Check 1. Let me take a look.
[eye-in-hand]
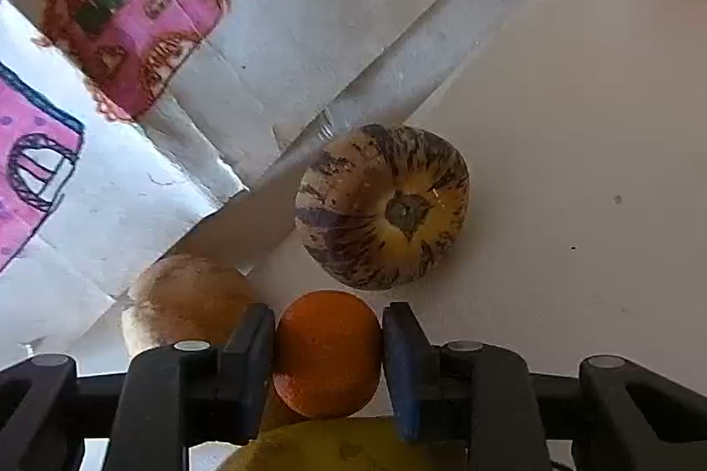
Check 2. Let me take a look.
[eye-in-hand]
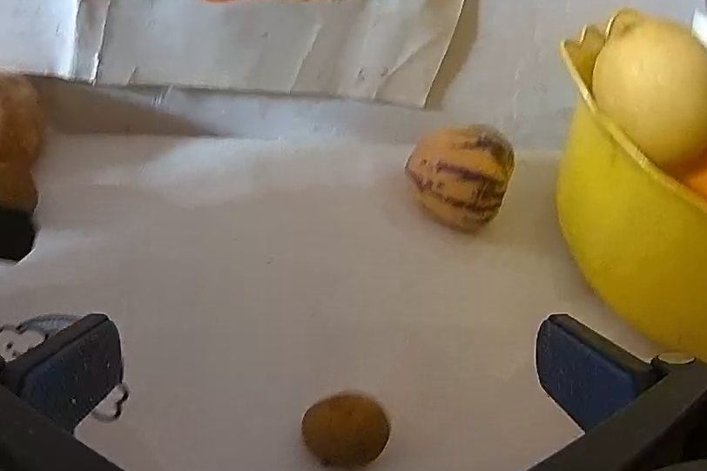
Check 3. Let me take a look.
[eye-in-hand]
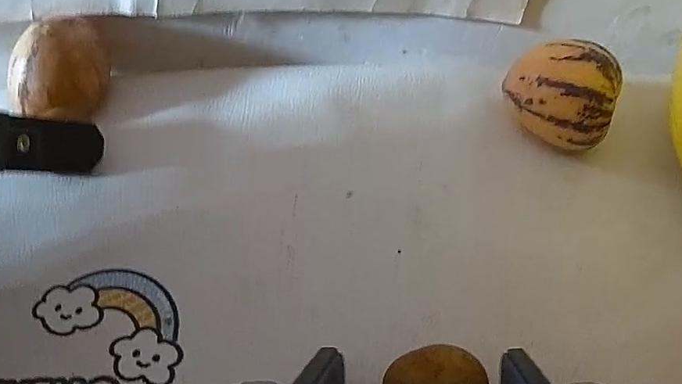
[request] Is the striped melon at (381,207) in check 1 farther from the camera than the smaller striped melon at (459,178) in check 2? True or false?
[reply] false
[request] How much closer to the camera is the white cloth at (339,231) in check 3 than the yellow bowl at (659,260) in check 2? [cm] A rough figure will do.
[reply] 3 cm
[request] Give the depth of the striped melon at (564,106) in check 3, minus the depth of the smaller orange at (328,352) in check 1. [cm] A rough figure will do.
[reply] 10 cm
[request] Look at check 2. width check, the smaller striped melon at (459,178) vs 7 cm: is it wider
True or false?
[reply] false
